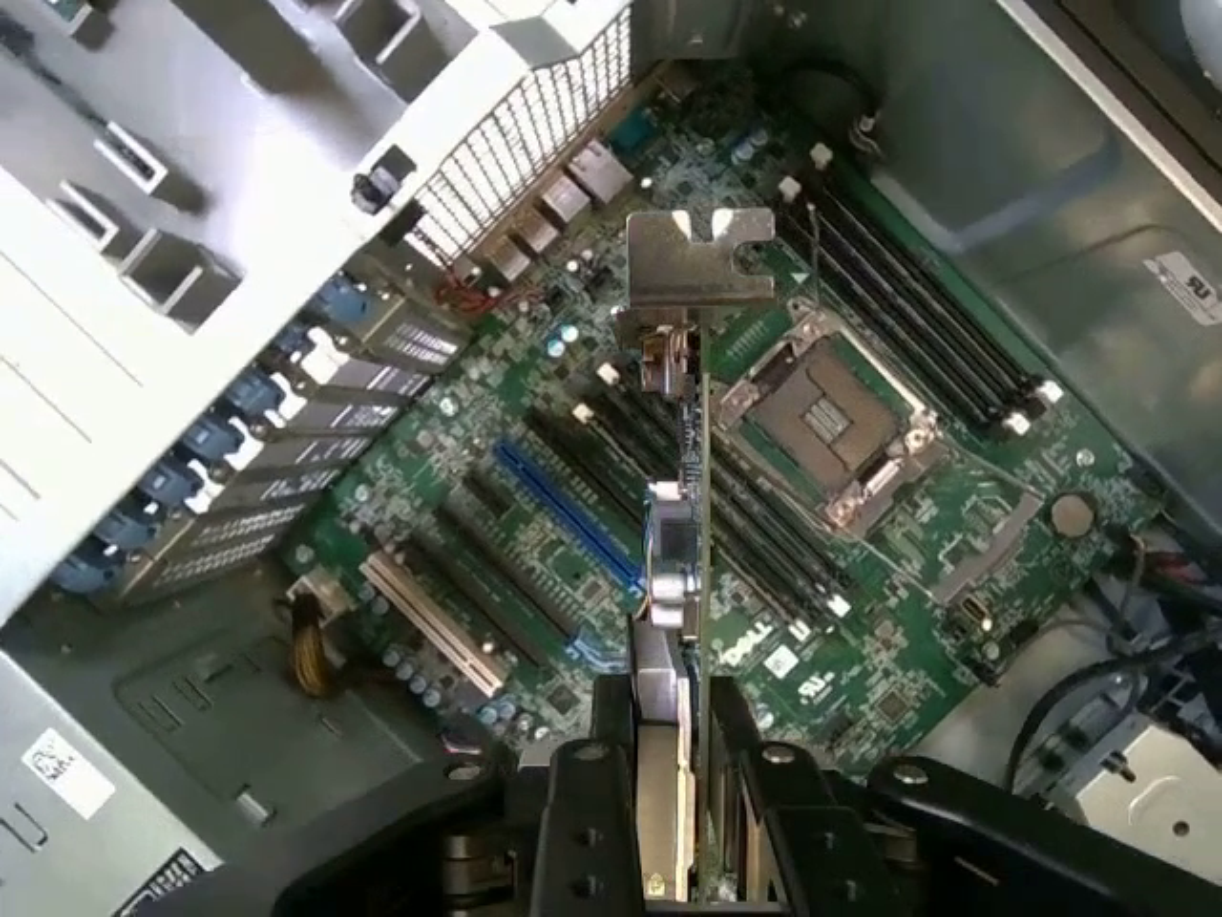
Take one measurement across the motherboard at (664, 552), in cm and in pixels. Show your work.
True span ≈ 30.4 cm
Opposite edges: (494, 734), (942, 258)
Span in the image = √((942 - 494)² + (734 - 258)²) = 654 px
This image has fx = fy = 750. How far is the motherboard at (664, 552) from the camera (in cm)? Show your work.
Distance from the camera = focal length × true span / span in the image = 750 × 30.4 / 654 = 34.9 cm
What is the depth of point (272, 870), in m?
0.078
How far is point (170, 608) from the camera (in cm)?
28.3
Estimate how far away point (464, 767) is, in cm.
10.2
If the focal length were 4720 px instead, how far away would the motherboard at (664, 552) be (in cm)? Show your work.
Distance from the camera = focal length × true span / span in the image = 4720 × 30.4 / 654 = 219.4 cm
